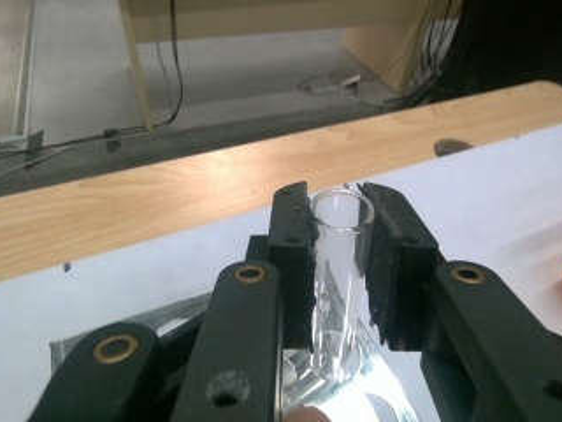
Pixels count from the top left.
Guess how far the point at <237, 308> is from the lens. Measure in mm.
65 mm or so.
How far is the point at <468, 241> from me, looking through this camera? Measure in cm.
Roughly 26.6 cm from the viewpoint.
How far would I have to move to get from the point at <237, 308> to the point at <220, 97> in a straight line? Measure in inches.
Approximately 68.7 in.
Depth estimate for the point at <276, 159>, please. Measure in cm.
I'd say 35.4 cm.
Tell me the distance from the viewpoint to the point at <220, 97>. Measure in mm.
I'd estimate 1710 mm.
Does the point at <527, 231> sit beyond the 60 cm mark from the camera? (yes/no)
No
